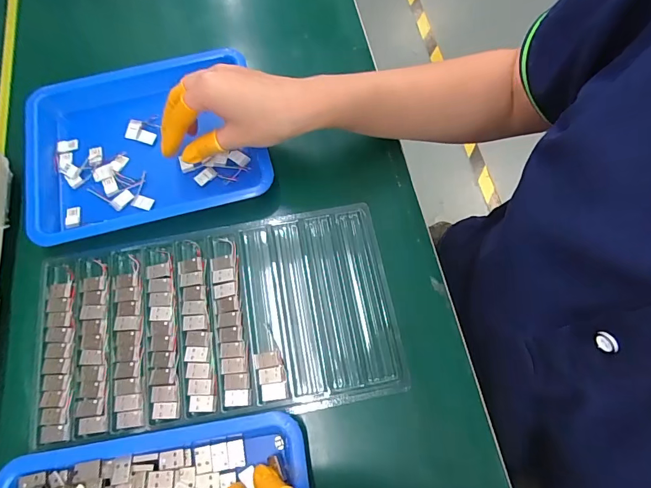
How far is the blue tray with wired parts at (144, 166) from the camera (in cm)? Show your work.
Endpoints: (25, 213), (269, 155)
Physical size ≈ 24.3 cm
Size in the image = √((269 - 25)² + (213 - 155)²) = 251 px
Focal length ≈ 390 px
Distance from the camera = focal length × physical size / size in the image = 390 × 24.3 / 251 = 37.8 cm
